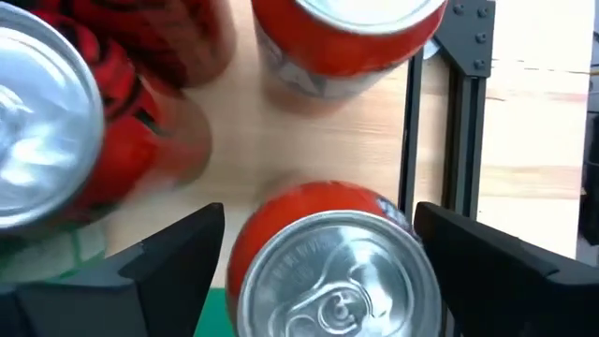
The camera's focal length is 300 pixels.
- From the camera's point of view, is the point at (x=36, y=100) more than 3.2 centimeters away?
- yes
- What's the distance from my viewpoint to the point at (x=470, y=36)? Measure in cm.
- roughly 23.5 centimeters
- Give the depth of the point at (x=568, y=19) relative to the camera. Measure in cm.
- roughly 26.5 centimeters
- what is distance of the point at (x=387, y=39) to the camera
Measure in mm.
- roughly 81 millimeters
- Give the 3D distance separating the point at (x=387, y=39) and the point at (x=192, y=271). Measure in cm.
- roughly 8.1 centimeters
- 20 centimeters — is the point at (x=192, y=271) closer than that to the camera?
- yes
